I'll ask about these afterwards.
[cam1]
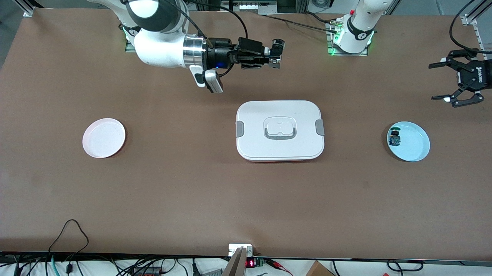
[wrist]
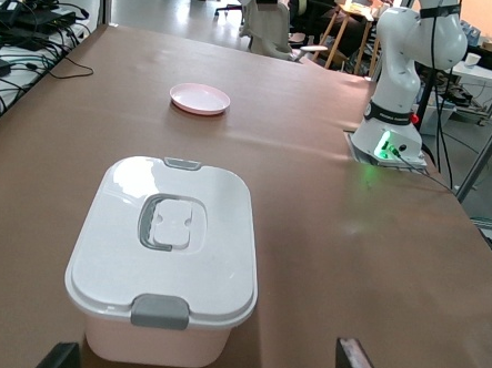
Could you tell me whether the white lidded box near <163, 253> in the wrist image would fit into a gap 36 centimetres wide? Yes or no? Yes
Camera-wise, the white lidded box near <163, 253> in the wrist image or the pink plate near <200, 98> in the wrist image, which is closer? The white lidded box, it seems.
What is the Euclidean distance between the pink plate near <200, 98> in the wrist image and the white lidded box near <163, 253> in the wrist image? Somewhere around 77.4 centimetres.
